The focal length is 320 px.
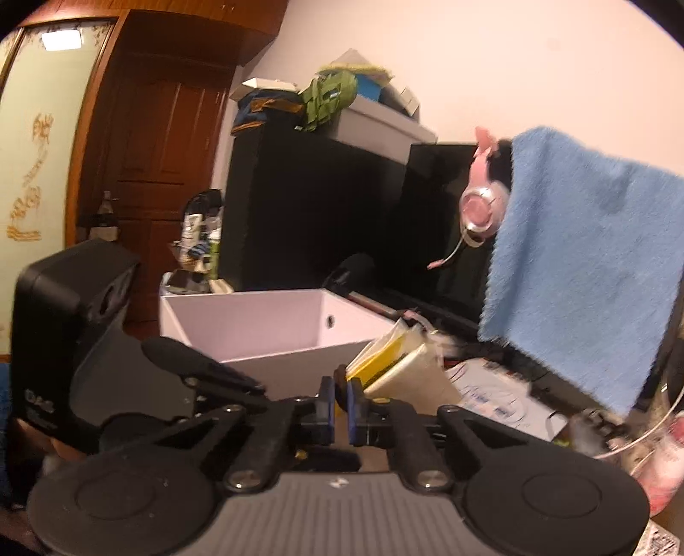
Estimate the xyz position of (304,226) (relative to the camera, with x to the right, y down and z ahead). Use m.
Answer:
(-0.069, -0.161, 0.591)

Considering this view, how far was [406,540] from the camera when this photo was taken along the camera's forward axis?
0.041 metres

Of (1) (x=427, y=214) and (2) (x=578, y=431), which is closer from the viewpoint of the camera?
(2) (x=578, y=431)

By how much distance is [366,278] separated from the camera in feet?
2.074

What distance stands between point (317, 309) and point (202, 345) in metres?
0.214

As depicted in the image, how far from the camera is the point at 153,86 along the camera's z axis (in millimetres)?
1563

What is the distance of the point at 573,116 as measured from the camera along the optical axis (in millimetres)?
425

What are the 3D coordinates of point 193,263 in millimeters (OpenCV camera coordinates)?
(-529, -168, 1049)

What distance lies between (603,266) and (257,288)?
23.31 inches

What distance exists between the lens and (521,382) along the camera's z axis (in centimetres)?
47.1

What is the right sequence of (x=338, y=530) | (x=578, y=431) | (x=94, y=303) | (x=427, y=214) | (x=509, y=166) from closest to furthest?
1. (x=338, y=530)
2. (x=94, y=303)
3. (x=578, y=431)
4. (x=509, y=166)
5. (x=427, y=214)

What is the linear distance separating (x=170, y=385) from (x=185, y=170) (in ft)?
7.829

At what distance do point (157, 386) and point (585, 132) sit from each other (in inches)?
29.76

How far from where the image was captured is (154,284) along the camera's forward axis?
7.074 feet

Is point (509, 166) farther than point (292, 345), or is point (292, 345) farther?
point (292, 345)

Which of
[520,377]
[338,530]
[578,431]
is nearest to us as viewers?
[338,530]

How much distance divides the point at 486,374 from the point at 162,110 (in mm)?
2511

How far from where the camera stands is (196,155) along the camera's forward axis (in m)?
2.006

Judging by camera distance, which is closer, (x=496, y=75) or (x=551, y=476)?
(x=551, y=476)

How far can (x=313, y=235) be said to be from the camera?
60.7cm

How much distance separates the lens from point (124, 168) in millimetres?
1729

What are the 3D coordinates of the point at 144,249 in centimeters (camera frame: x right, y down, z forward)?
(-146.9, -45.6, 202.7)

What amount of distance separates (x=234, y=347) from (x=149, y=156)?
2144 millimetres
